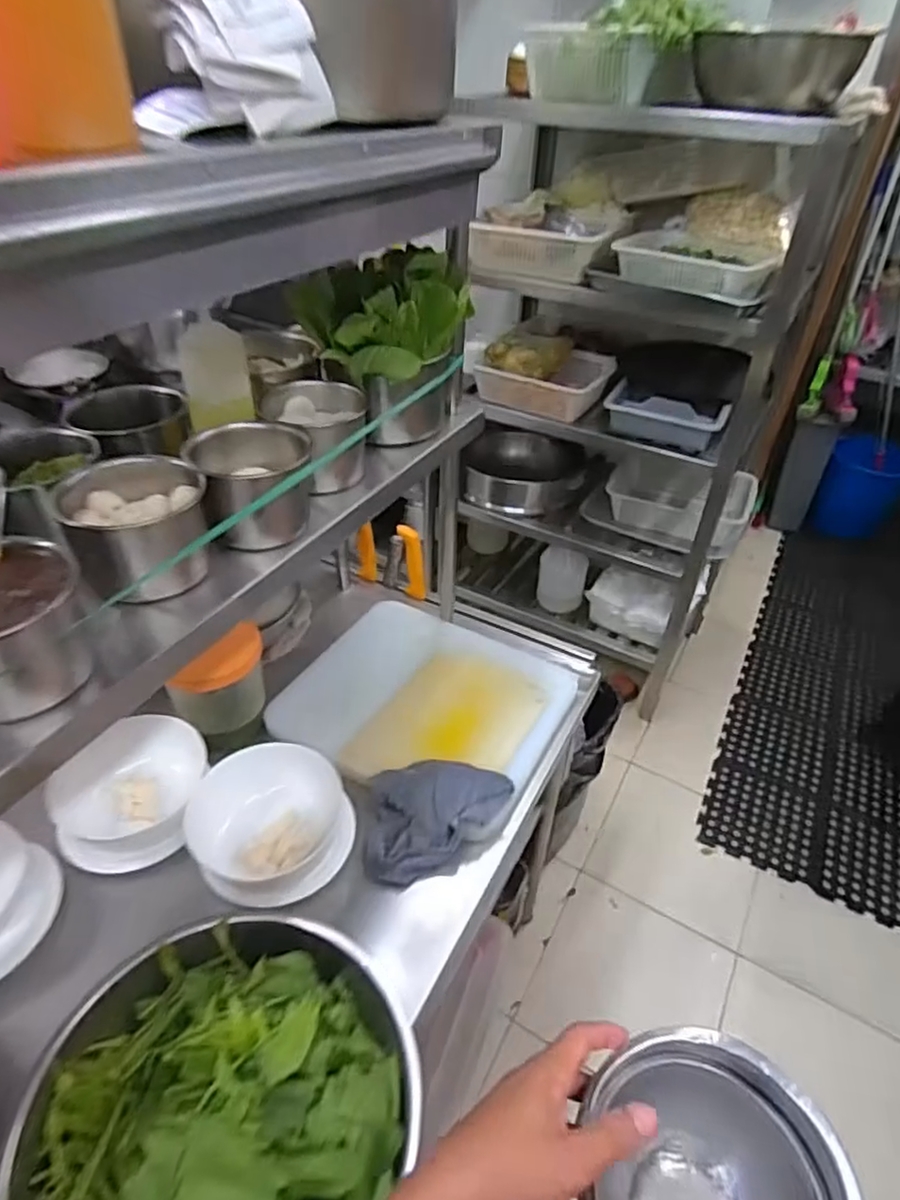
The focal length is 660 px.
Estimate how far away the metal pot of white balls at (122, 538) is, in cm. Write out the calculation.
Endpoints: (58, 523), (206, 523)
Real span ≈ 13.9 cm
Span in pixels = 206 − 58 = 148 px
Depth = focal length × real span / span in pixels = 660 × 13.9 / 148 = 62.0 cm
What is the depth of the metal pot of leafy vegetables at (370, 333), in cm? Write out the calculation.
Endpoints: (390, 248), (390, 447)
Real span ≈ 24.9 cm
Span in pixels = 447 − 248 = 199 px
Depth = focal length × real span / span in pixels = 660 × 24.9 / 199 = 82.6 cm
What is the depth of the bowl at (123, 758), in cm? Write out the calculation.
Endpoints: (64, 833), (195, 730)
Real span ≈ 22.4 cm
Span in pixels = √((195 − 64)² + (833 − 730)²) = 167 px
Depth = focal length × real span / span in pixels = 660 × 22.4 / 167 = 88.5 cm
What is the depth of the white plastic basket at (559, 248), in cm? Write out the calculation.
Endpoints: (469, 227), (627, 232)
Real span ≈ 39.9 cm
Span in pixels = √((627 − 469)² + (232 − 227)²) = 158 px
Depth = focal length × real span / span in pixels = 660 × 39.9 / 158 = 166.7 cm
